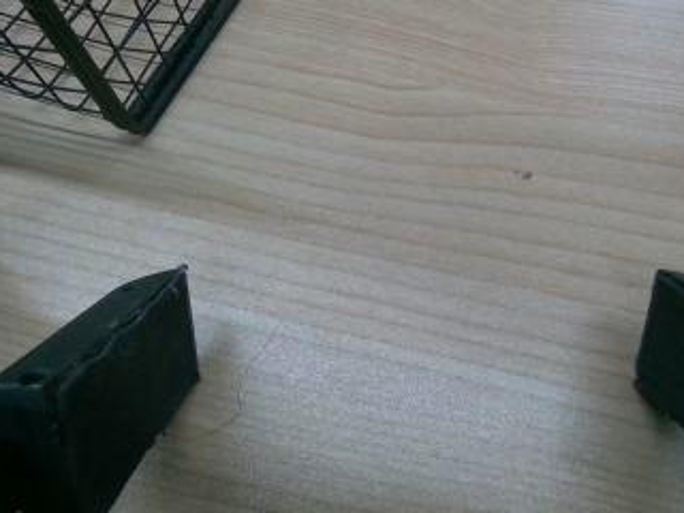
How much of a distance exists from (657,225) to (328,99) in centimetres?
9.1

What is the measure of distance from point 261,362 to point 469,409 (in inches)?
1.71

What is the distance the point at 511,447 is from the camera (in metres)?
0.087

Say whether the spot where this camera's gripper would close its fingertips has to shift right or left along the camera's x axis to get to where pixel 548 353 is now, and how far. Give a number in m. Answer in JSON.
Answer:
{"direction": "right", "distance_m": 0.026}

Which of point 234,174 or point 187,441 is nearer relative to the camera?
point 187,441

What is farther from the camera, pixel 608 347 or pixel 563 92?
pixel 563 92

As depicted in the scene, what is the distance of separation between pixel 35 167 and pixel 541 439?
5.44 inches

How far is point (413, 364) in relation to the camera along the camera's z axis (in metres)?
0.096

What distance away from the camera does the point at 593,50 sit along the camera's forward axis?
0.441ft

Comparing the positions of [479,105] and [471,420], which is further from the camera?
[479,105]

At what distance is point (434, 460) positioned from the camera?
0.287 feet

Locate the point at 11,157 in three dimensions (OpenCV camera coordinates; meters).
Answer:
(-0.087, -0.026, 0.129)

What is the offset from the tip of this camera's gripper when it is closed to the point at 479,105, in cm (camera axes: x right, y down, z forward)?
(2.2, -4.8, 1.5)

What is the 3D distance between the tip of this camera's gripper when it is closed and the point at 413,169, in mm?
30

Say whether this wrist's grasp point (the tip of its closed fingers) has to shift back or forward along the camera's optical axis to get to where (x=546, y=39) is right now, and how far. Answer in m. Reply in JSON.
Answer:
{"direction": "forward", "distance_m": 0.026}

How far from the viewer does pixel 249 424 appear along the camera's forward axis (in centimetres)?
9.3

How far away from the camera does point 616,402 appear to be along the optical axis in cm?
8.9

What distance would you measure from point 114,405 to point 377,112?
0.097 m

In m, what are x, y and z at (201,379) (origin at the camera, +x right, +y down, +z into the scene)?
(-0.029, 0.025, 0.098)

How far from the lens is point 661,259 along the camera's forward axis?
102 mm

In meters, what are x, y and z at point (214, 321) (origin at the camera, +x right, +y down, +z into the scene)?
(-0.027, 0.014, 0.104)

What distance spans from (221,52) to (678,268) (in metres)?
0.137

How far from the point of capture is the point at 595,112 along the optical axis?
123 mm

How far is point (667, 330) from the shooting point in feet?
0.236

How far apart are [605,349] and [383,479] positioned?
0.176 feet
